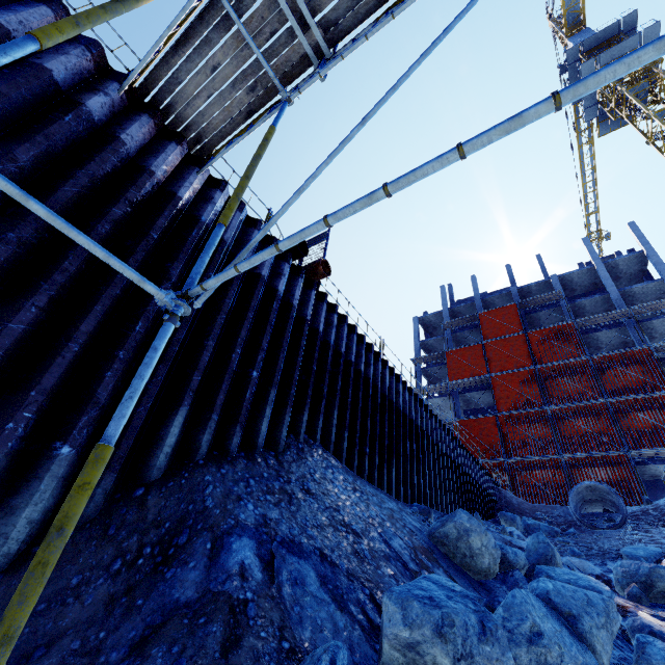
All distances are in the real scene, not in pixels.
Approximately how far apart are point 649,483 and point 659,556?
21.6m

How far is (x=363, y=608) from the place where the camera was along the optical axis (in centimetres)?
341

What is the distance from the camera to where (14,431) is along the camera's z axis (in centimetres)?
310

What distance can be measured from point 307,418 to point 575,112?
191 feet

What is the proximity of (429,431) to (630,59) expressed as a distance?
12.4 metres

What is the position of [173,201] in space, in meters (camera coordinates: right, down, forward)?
(-2.56, -2.11, 5.33)

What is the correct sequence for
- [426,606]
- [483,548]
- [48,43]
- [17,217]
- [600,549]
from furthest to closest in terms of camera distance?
[600,549] > [483,548] > [17,217] > [426,606] > [48,43]

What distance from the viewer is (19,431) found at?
10.3 feet

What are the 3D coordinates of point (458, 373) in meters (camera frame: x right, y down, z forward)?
(12.97, 4.22, 34.16)

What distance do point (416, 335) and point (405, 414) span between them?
1295 inches

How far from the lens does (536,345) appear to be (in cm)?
3127

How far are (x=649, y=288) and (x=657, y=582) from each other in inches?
1330

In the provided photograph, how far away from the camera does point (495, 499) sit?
1816 cm

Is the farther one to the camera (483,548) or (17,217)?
(483,548)

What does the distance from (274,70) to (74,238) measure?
15.1 feet

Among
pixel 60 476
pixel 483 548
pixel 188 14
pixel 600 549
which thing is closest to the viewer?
pixel 60 476

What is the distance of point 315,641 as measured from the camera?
277cm

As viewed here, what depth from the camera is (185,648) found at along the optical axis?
238cm

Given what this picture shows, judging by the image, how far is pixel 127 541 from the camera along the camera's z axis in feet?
10.7

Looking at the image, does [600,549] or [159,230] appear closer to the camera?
[159,230]

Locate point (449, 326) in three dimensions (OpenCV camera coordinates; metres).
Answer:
(13.89, -0.68, 39.50)

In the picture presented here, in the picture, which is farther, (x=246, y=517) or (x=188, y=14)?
(x=188, y=14)

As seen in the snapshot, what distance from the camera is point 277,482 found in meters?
4.89
